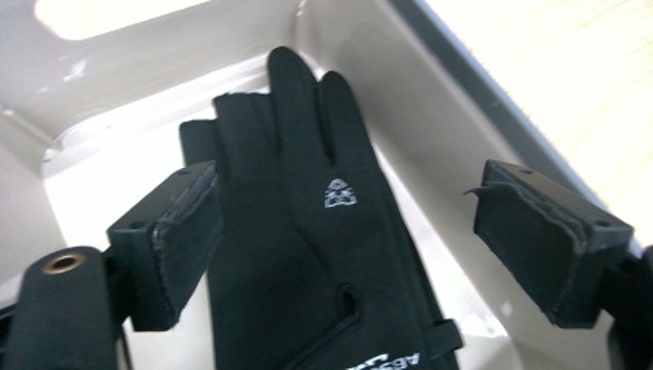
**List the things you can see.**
A black glove, a pale plastic bin, two dark gripper jaws and part of a light wood-toned surface.

**Which is closer to where the photo was taken from, the black glove at pixel (324, 232) or the surface at (601, 82)?**
the black glove at pixel (324, 232)

**Give an estimate of the distance between the black glove at pixel (324, 232) and the surface at (333, 141). Answer in cm.**
5.9 cm

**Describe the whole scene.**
A camera looks down past two dark, padded gripper jaws into a pale plastic bin. A black glove with white markings lies in the bin, and a light wood-toned surface shows at the upper right.

**Is the gap between the camera and the surface at (333, 141) smaller than 28 cm? True or false?**
true

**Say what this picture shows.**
A black glove lies in a pale plastic bin, seen between the two dark jaws of a gripper.

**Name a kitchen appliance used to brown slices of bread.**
A toaster

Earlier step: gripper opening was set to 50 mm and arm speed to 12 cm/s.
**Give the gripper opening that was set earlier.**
50 mm

**If I'm looking through this camera, how far away is the surface at (325, 339)? Answer in cm.**
16.1 cm

